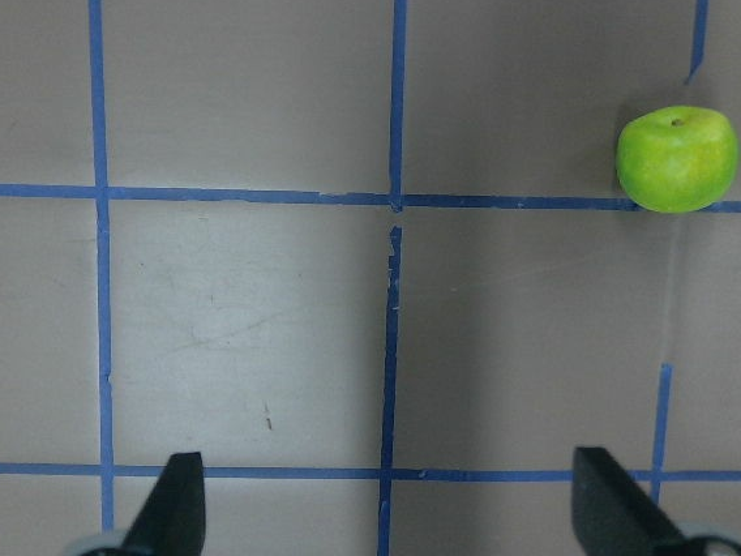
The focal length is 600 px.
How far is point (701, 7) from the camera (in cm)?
48.3
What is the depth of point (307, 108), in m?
0.485
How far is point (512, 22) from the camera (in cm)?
48.1
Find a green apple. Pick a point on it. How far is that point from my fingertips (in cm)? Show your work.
Where the fingertips would meet: at (384, 462), depth ≈ 16.0 cm
Green apple: at (677, 157), depth ≈ 42.9 cm
Ahead = object depth - fingertip depth = 42.9 - 16.0 = 26.9 cm
Right of the fingertips ≈ 22.9 cm
Down from the fingertips ≈ -12.0 cm
Total distance = √(ahead² + right² + down²) = √(26.9² + 22.9² + (-12.0)²) = 37.3 cm
